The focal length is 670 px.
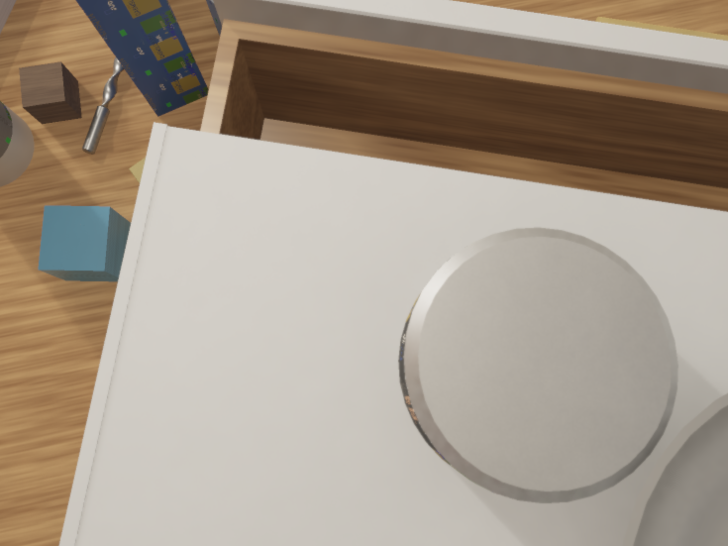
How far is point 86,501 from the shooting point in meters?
0.230

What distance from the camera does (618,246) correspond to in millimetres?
249

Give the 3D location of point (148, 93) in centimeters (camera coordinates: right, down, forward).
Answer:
(-18.6, -15.5, 58.0)

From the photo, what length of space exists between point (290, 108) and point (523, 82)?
12.5cm

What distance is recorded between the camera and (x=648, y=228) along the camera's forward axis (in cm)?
25.0

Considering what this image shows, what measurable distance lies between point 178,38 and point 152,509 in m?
0.405

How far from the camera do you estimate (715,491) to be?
0.752 feet

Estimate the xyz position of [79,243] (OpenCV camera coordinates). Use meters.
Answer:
(-0.232, -0.024, 0.548)

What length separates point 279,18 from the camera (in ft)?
0.934

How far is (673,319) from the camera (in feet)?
0.801

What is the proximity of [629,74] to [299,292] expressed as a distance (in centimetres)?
16.8

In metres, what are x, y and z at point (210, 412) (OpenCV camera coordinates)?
(-0.054, 0.049, 0.236)

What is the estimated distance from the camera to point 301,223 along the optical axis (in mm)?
248

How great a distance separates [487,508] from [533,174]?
20.0 cm

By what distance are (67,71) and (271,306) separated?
1.553 ft

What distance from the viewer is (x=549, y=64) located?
28.8 centimetres

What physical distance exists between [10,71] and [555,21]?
21.69 inches

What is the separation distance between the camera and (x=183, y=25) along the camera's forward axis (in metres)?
0.642
